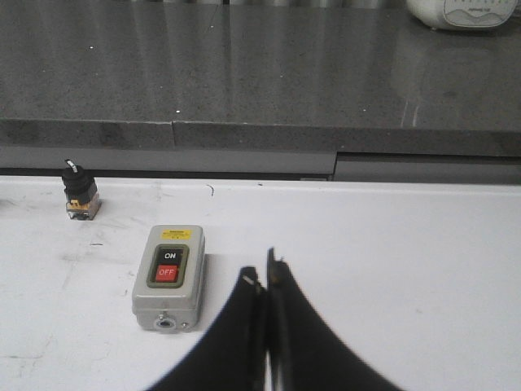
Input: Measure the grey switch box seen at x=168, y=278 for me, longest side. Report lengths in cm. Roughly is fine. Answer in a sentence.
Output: From one end to the other, the grey switch box seen at x=168, y=278 is roughly 11 cm.
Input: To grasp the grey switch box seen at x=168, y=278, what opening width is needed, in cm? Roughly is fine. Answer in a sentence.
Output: A gripper closing on the grey switch box seen at x=168, y=278 needs an opening of about 6 cm.
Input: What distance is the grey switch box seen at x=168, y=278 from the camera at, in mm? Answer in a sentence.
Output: The grey switch box seen at x=168, y=278 sits 368 mm from the camera.
